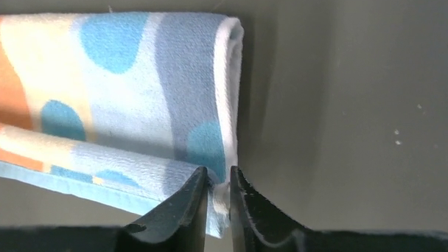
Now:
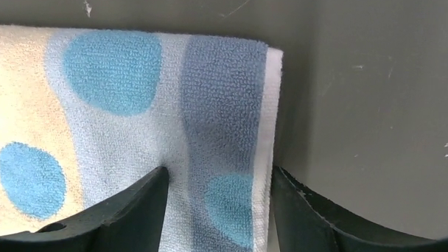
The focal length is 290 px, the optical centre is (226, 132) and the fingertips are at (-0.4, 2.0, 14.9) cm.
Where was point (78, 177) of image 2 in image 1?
[93, 129]
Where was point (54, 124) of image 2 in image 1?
[76, 84]
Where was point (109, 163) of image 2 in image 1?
[113, 117]
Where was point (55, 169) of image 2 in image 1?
[77, 122]
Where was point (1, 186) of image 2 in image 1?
[42, 135]
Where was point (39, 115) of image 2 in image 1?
[67, 78]
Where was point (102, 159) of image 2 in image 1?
[108, 113]
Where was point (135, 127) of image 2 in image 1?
[128, 85]
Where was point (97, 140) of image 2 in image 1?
[104, 97]
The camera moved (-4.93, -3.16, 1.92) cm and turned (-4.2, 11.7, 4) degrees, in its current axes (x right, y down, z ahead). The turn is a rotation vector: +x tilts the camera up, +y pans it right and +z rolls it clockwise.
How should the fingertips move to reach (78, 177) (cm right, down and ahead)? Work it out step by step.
Same point in image 1: (93, 129)
Lens distortion: small
With the camera's turn undone = (93, 129) rotated by (4.2, -11.7, -4) degrees = (12, 119)
Parallax in x = 12 - 78 = -66 px
Pixels from centre = 12 - 226 = -214 px
Depth = (focal length · move right - pixels from centre · move ahead) / parallax = (290 · (-4.93) - (-214) · 1.92) / (-66) = (-1429.7 - (-410.88)) / (-66) = -1018.82 / (-66) = 15.4 cm
Right of the camera = (x - centre x) · depth / focal length = (78 - 226) · 15.4 / 290 = -7.9 cm
Down from the camera = (y - centre y) · depth / focal length = (177 - 132) · 15.4 / 290 = 2.4 cm
Offset = (right, down, depth) - fingertips = (-7.9, 2.4, 15.4) - (-0.4, 2.0, 14.9) = (-7.5, 0.4, 0.5) cm
If I closed now, would that point be between the fingertips? no
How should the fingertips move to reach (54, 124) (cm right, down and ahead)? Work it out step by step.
Same point in image 1: (76, 84)
Lens distortion: small
With the camera's turn undone = (76, 84) rotated by (4.2, -11.7, -4) degrees = (-17, 68)
Parallax in x = -17 - 54 = -71 px
Pixels from centre = -17 - 226 = -243 px
Depth = (focal length · move right - pixels from centre · move ahead) / parallax = (290 · (-4.93) - (-243) · 1.92) / (-71) = (-1429.7 - (-466.56)) / (-71) = -963.14 / (-71) = 13.6 cm
Right of the camera = (x - centre x) · depth / focal length = (54 - 226) · 13.6 / 290 = -8.1 cm
Down from the camera = (y - centre y) · depth / focal length = (124 - 132) · 13.6 / 290 = -0.4 cm
Offset = (right, down, depth) - fingertips = (-8.1, -0.4, 13.6) - (-0.4, 2.0, 14.9) = (-7.7, -2.4, -1.3) cm
If I closed now, would that point be between the fingertips? no
